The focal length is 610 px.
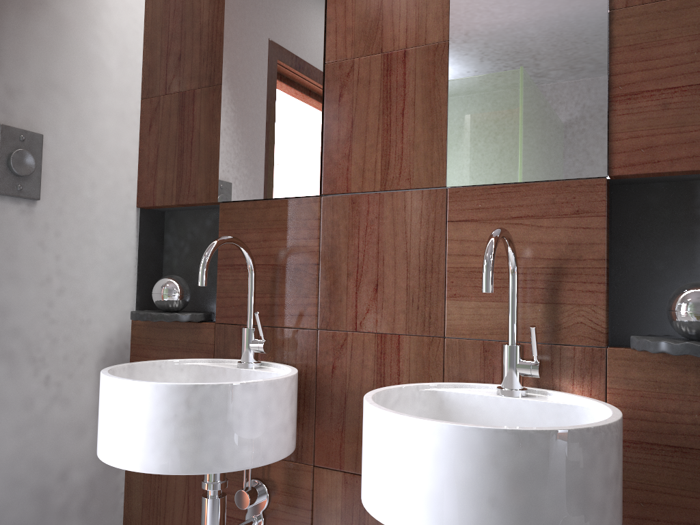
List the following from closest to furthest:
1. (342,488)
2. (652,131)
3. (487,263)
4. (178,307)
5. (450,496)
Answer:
1. (450,496)
2. (487,263)
3. (652,131)
4. (342,488)
5. (178,307)

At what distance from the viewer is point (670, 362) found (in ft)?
3.51

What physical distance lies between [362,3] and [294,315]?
0.75 meters

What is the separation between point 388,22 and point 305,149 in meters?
0.35

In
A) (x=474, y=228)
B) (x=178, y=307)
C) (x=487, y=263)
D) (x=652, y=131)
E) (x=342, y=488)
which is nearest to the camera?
(x=487, y=263)

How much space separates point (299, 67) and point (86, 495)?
1.24 m

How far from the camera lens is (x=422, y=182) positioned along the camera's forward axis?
132cm

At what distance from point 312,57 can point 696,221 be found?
919 mm

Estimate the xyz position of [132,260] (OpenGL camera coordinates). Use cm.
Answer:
(-62, 1, -174)

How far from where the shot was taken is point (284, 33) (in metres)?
1.52

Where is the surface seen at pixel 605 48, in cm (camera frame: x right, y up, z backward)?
(48, 40, -115)

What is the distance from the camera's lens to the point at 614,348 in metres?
1.12

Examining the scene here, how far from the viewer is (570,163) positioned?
1.17 metres

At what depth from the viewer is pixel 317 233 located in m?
1.44

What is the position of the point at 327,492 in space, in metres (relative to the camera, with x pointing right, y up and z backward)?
(-0.05, -0.53, -1.39)

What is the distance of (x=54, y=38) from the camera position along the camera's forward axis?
5.01 feet

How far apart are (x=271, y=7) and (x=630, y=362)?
118cm

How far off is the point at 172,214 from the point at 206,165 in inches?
11.2

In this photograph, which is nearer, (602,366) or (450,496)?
(450,496)

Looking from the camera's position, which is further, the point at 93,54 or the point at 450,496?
the point at 93,54

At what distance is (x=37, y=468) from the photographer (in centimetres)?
149

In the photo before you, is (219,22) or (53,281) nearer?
(53,281)

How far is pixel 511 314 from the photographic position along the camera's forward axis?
1153 millimetres
